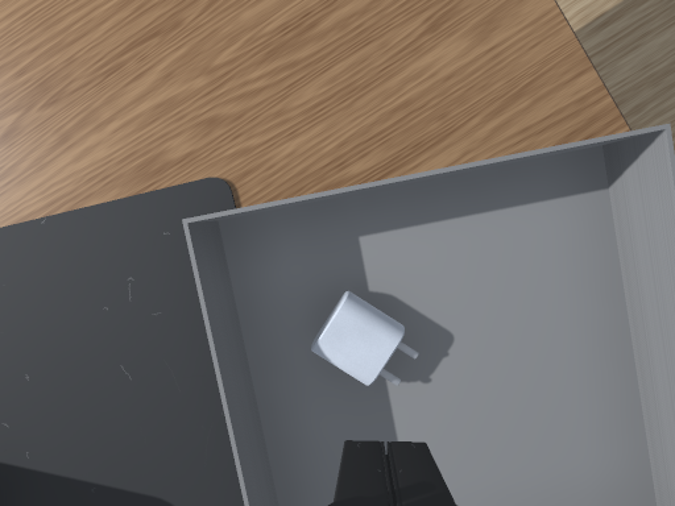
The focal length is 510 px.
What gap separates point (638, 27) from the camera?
34.94 inches

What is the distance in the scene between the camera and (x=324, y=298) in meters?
0.31

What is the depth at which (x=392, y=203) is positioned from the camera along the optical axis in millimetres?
303

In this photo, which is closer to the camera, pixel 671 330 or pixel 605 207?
pixel 671 330

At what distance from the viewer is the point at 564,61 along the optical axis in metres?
0.30

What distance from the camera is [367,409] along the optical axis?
12.35 inches

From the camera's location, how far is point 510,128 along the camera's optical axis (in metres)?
0.30

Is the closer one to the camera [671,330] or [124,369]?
[671,330]

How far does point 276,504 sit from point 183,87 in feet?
0.85

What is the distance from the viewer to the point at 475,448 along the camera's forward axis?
1.033 feet

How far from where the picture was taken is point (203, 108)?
306 mm

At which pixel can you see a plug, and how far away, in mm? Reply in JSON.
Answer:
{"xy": [360, 340], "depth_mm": 285}

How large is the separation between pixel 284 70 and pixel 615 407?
0.938ft

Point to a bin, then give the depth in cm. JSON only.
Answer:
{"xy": [487, 318], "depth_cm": 30.8}

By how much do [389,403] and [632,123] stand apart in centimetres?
82.9

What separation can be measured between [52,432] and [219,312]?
0.496ft

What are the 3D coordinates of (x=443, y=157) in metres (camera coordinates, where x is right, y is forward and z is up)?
(0.064, 0.306, 0.057)

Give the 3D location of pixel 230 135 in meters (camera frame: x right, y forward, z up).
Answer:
(-0.065, 0.307, 0.071)
